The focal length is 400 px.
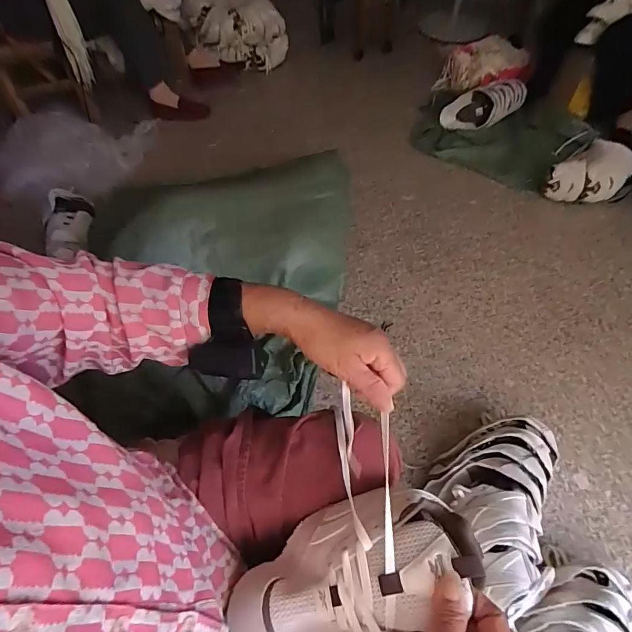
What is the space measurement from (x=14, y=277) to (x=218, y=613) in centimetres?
29.2

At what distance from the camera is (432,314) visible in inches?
42.91

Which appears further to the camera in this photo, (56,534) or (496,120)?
(496,120)

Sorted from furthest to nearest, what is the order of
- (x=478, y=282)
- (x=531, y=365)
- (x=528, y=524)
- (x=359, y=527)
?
(x=478, y=282)
(x=531, y=365)
(x=528, y=524)
(x=359, y=527)

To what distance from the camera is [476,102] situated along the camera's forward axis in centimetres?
154.4

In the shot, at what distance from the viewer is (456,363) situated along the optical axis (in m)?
1.000

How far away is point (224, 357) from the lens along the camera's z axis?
361 mm

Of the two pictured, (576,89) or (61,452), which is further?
(576,89)

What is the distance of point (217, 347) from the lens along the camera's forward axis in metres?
0.364

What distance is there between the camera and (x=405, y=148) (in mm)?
1493

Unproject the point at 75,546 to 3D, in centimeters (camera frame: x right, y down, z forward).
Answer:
(-13.6, 13.1, 21.5)

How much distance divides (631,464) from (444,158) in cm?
110.1

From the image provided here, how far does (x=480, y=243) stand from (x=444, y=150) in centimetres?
43.8

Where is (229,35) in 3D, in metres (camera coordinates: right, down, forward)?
(-0.312, -1.003, 1.535)

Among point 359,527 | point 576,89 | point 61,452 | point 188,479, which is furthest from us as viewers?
point 576,89

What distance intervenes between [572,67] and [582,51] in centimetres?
5.2

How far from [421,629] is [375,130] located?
1.505 meters

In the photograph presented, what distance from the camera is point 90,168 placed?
4.681 ft

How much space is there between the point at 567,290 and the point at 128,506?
1237 mm

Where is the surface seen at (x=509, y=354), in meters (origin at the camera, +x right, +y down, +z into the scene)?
(0.491, 0.102, 1.016)

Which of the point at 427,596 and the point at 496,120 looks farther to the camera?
the point at 496,120

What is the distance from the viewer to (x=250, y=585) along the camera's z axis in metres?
0.342

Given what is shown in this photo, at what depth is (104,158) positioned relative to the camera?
4.681ft
